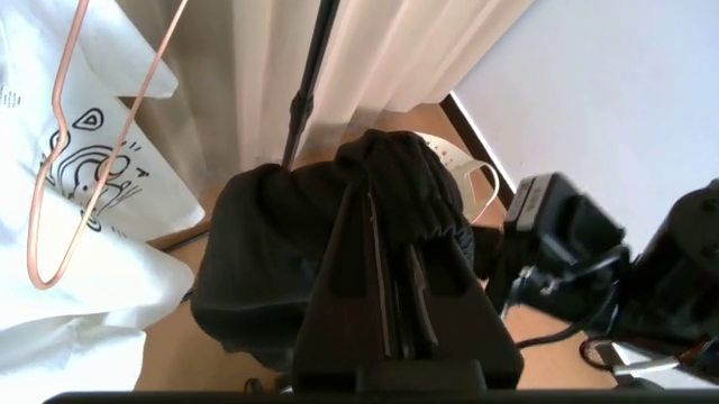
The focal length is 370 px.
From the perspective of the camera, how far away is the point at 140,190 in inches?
24.64

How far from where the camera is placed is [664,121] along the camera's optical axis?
1.018 metres

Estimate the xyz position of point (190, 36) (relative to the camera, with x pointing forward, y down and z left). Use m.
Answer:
(0.662, -0.300, 0.305)

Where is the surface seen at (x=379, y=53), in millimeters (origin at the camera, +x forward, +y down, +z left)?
(947, -382, -54)

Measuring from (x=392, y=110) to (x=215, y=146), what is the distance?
31.98 inches

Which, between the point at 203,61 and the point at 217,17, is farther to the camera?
the point at 203,61

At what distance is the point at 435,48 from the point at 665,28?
594 mm

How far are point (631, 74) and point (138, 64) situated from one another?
1218mm

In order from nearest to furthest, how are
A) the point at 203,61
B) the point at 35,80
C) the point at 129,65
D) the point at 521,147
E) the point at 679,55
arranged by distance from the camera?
the point at 35,80 < the point at 129,65 < the point at 203,61 < the point at 679,55 < the point at 521,147

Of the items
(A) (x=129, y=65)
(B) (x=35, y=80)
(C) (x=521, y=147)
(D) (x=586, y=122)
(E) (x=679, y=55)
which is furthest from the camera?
(C) (x=521, y=147)

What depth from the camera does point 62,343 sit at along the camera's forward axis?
0.336 m

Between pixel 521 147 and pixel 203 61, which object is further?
pixel 521 147

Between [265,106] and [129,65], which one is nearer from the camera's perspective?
[129,65]

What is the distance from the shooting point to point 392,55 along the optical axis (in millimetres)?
1085

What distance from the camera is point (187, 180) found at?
1027 mm

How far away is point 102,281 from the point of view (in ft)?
1.436

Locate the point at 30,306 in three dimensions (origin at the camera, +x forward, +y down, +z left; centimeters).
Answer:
(31.4, 9.2, 28.5)

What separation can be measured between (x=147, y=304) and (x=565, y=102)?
1323 mm

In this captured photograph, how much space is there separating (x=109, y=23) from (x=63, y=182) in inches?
8.16

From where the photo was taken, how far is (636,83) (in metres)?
1.037

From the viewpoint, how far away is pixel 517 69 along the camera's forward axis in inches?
52.18

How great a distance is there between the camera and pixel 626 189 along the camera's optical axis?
3.885 feet

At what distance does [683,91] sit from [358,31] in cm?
86.2
